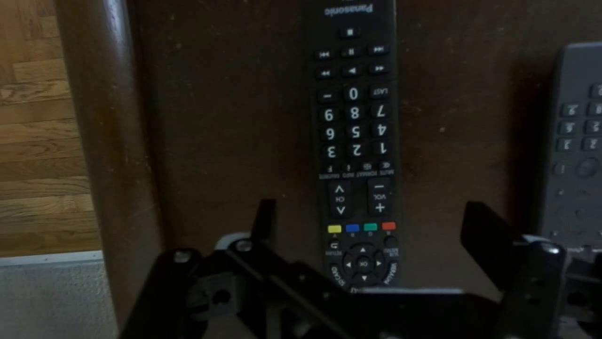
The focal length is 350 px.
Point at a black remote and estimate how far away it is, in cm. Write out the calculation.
Location: (352, 52)
Edges: (315, 146), (398, 144)
Size in pixels = sqrt((398 - 315)^2 + (146 - 144)^2) = 83 px
Physical size: about 4.8 cm
Depth = focal length * physical size / size in pixels = 350 * 4.8 / 83 = 20.2 cm
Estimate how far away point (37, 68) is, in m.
0.926
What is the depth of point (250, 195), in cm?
23.5
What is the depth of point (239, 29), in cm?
21.4
